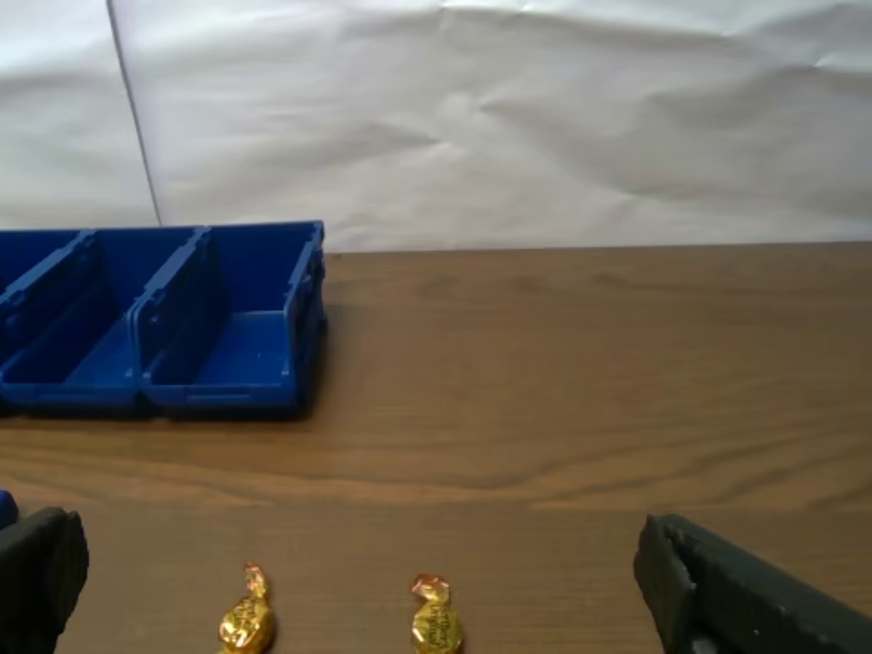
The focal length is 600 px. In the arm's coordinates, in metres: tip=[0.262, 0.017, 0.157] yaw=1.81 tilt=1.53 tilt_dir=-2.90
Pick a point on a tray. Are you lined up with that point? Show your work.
Tray: at (235, 336)
Going straight down, the gripper lands: below the image
Gap right in the image ≈ -0.125 m
Gap up in the image ≈ 0.338 m
Image right, in the arm's axes = (cos(yaw), sin(yaw)) = (cos(1.81), sin(1.81)) = (-0.237, 0.972)
Image up, in the arm's axes = (-sin(yaw), cos(yaw)) = (-0.972, -0.237)
Move = gap right × image right + gap up × image up = -0.125 × (-0.237, 0.972) + 0.338 × (-0.972, -0.237) = (-0.299, -0.202) m
Goal = tip + move = (0.262, 0.017) + (-0.299, -0.202) = (-0.037, -0.185) m
Length of the move = √((-0.299)² + (-0.202)²) = 0.361 m
Lined up (within 0.02 m)? 0.361 ≥ 0.02, so no
